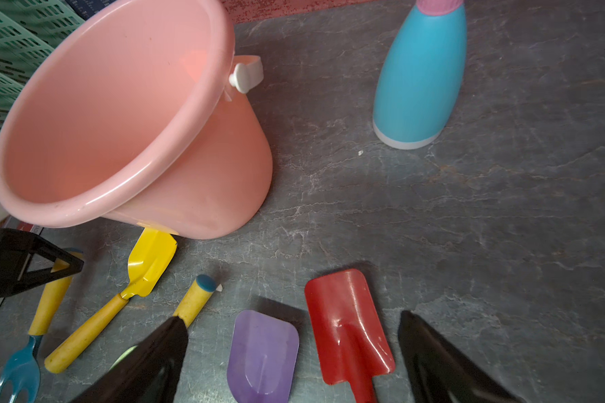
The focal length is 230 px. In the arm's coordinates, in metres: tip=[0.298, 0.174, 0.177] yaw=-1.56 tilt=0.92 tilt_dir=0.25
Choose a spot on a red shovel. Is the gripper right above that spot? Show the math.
Red shovel: at (355, 357)
Spot straight below the gripper: (336, 317)
Gap right in the image ≈ 0.016 m
Gap up in the image ≈ -0.031 m
Image right, in the arm's axes = (cos(yaw), sin(yaw)) = (cos(-1.56), sin(-1.56)) = (0.011, -1.000)
Image up, in the arm's axes = (-sin(yaw), cos(yaw)) = (1.000, 0.011)
Move = gap right · image right + gap up · image up = 0.016 · (0.011, -1.000) + (-0.031) · (1.000, 0.011) = (-0.031, -0.016) m
New position = tip + move = (0.298, 0.174) + (-0.031, -0.016) = (0.267, 0.158) m
Distance to move = √((-0.031)² + (-0.016)²) = 0.035 m
Lined up (within 0.02 m)? 0.035 ≥ 0.02, so no
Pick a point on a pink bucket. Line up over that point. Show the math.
Pink bucket: at (133, 140)
Spot straight below the gripper: (336, 317)
Gap right in the image ≈ -0.216 m
Gap up in the image ≈ 0.180 m
Image right, in the arm's axes = (cos(yaw), sin(yaw)) = (cos(-1.56), sin(-1.56)) = (0.011, -1.000)
Image up, in the arm's axes = (-sin(yaw), cos(yaw)) = (1.000, 0.011)
Move = gap right · image right + gap up · image up = -0.216 · (0.011, -1.000) + 0.180 · (1.000, 0.011) = (0.178, 0.218) m
New position = tip + move = (0.298, 0.174) + (0.178, 0.218) = (0.476, 0.392) m
Distance to move = √(0.178² + 0.218²) = 0.281 m
Lined up to begin with (within 0.02 m)? 0.281 ≥ 0.02, so no
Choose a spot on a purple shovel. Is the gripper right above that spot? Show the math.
Purple shovel: at (265, 338)
Spot straight below the gripper: (336, 317)
Gap right in the image ≈ -0.075 m
Gap up in the image ≈ -0.018 m
Image right, in the arm's axes = (cos(yaw), sin(yaw)) = (cos(-1.56), sin(-1.56)) = (0.011, -1.000)
Image up, in the arm's axes = (-sin(yaw), cos(yaw)) = (1.000, 0.011)
Move = gap right · image right + gap up · image up = -0.075 · (0.011, -1.000) + (-0.018) · (1.000, 0.011) = (-0.019, 0.075) m
New position = tip + move = (0.298, 0.174) + (-0.019, 0.075) = (0.279, 0.249) m
Distance to move = √((-0.019)² + 0.075²) = 0.077 m
Lined up (within 0.02 m)? 0.077 ≥ 0.02, so no
